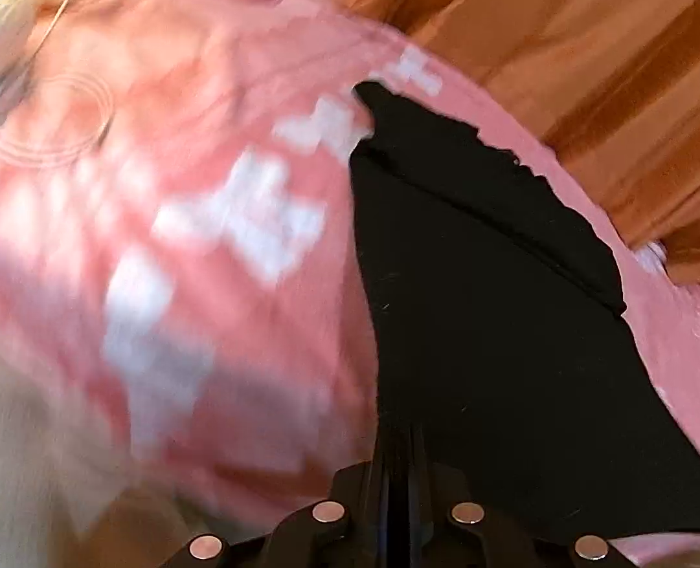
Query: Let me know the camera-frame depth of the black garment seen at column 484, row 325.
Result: 0.297m
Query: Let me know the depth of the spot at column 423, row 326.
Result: 0.273m
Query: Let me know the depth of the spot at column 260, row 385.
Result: 0.214m
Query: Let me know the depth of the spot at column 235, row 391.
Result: 0.206m
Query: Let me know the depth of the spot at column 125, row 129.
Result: 0.267m
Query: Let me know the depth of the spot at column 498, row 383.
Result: 0.266m
